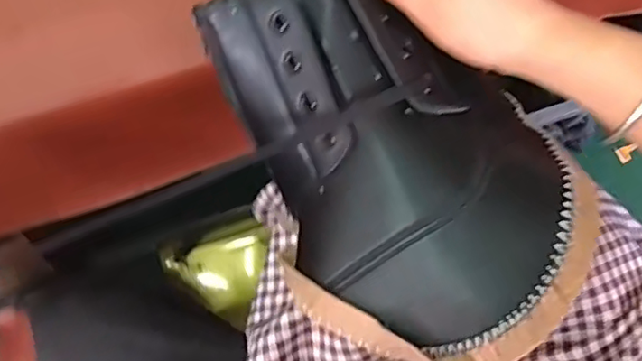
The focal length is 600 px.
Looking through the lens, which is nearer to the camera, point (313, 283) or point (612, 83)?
point (612, 83)

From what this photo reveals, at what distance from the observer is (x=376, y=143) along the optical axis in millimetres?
334

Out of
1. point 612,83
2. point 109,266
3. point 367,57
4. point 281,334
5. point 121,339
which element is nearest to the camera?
point 612,83

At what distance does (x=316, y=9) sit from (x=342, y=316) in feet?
0.518

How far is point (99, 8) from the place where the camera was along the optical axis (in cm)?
36.4

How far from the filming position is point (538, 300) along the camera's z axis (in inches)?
10.80

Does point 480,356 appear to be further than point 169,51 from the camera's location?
No

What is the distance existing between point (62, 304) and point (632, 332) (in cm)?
42.8

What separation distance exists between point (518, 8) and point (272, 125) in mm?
146

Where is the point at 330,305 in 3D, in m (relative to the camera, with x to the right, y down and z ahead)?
(0.006, 0.062, 0.306)

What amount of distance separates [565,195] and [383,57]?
0.375 ft

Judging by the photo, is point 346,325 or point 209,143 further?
point 209,143

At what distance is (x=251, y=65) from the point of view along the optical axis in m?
0.327

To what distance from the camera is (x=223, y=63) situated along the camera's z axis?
1.097 feet

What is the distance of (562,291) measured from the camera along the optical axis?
0.893 ft

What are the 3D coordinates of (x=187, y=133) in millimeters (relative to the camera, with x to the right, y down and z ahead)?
(-85, -31, 401)

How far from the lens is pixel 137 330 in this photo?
484 millimetres

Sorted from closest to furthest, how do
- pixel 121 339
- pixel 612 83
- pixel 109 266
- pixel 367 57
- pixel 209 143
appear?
pixel 612 83 → pixel 367 57 → pixel 209 143 → pixel 121 339 → pixel 109 266

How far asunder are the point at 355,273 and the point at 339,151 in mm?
64

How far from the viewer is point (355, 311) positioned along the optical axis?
0.301 m

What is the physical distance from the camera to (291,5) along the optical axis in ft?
1.001

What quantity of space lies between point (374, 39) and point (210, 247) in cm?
57.5

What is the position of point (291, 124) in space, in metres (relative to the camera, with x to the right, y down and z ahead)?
(-0.016, -0.031, 0.330)
